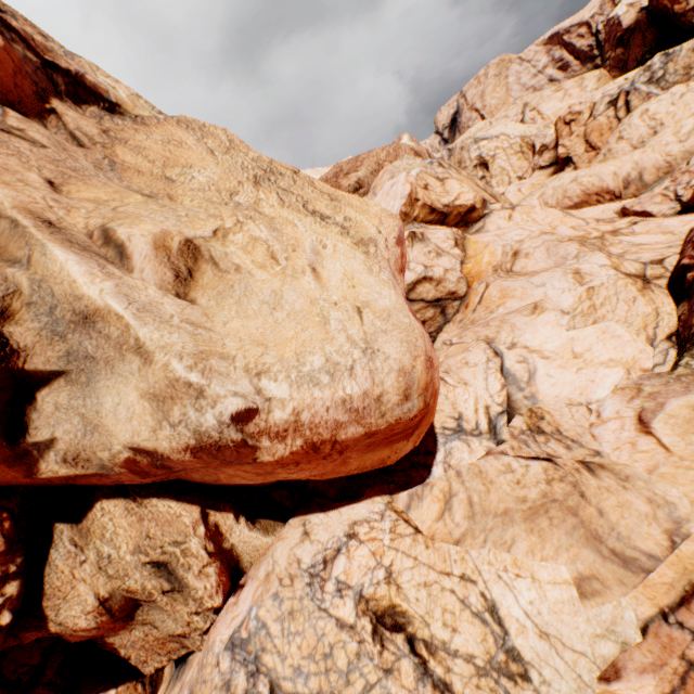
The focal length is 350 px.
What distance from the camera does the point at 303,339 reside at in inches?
215

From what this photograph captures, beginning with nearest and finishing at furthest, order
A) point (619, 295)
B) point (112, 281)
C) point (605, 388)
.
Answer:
point (112, 281) < point (605, 388) < point (619, 295)

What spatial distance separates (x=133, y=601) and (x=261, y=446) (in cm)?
593

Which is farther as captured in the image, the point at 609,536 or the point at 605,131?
the point at 605,131

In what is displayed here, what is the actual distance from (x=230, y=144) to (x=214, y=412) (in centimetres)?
1191

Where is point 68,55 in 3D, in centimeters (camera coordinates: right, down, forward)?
(-990, -1036, 1235)

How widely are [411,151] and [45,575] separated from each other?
27957mm

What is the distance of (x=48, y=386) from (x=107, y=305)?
1.99 m

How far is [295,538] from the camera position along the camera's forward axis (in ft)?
24.7

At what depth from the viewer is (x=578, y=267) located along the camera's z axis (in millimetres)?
11062

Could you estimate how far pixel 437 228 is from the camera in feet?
52.0

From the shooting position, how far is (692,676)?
5492 millimetres

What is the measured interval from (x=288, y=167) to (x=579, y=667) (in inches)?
581

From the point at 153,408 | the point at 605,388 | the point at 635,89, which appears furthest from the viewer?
the point at 635,89

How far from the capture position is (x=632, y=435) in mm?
8031

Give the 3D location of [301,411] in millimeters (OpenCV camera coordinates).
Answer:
(-613, 879, 4727)

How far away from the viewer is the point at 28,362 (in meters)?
5.07

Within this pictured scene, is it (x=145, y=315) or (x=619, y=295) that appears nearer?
(x=145, y=315)

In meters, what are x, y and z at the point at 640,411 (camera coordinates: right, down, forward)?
(7.11, 1.56, 8.41)

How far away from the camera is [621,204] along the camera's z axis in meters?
15.3

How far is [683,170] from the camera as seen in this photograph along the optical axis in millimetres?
13203

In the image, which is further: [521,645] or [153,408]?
[521,645]

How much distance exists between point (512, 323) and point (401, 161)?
1390 cm
